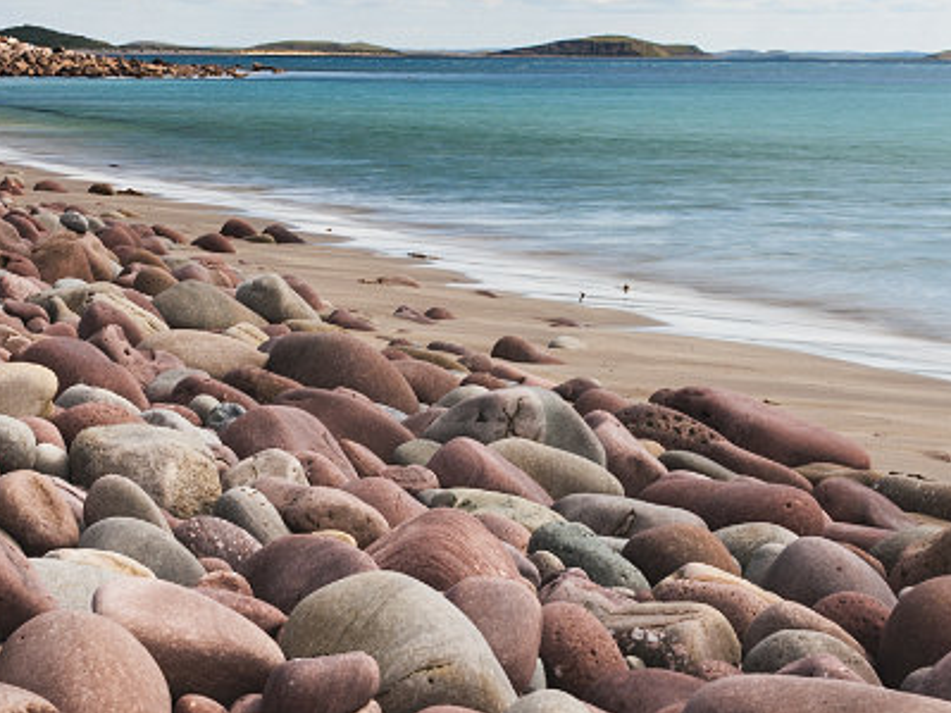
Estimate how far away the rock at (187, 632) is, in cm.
341.6
